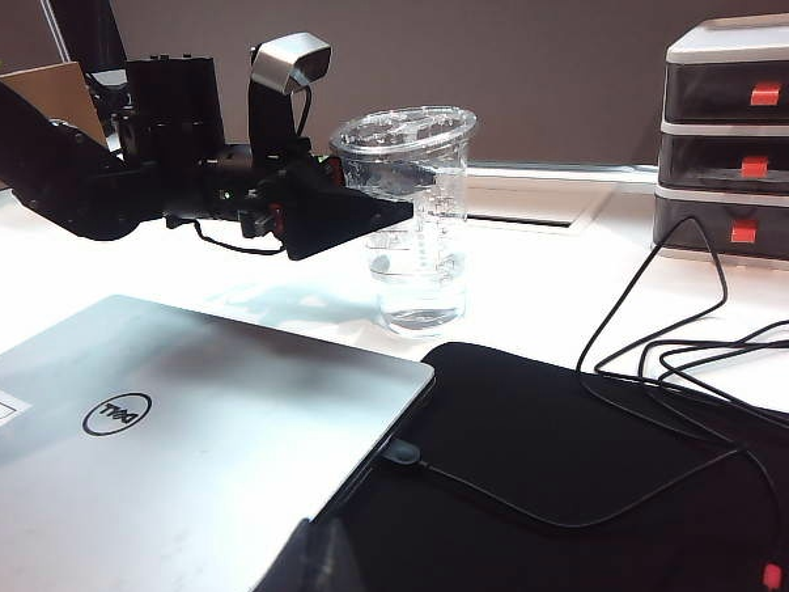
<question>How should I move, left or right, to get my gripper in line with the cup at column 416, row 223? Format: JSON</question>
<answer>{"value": "right"}</answer>
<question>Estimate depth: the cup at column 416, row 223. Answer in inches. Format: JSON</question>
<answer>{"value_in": 15.2}</answer>
